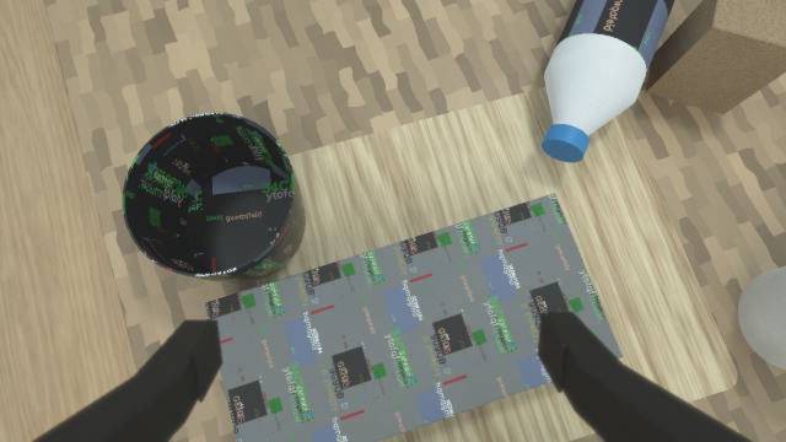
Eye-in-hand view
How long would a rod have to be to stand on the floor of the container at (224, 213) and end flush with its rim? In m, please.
0.076
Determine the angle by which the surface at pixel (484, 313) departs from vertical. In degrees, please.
90
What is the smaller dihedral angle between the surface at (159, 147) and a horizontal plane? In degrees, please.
88
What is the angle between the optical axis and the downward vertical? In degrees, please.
14
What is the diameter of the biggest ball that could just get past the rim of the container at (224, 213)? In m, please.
0.099
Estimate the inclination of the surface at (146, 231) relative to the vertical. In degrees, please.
3
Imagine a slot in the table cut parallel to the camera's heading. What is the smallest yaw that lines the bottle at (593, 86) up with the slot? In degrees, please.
24
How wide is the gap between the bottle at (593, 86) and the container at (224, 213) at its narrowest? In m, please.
0.173
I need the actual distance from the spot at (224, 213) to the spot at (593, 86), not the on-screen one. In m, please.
0.277
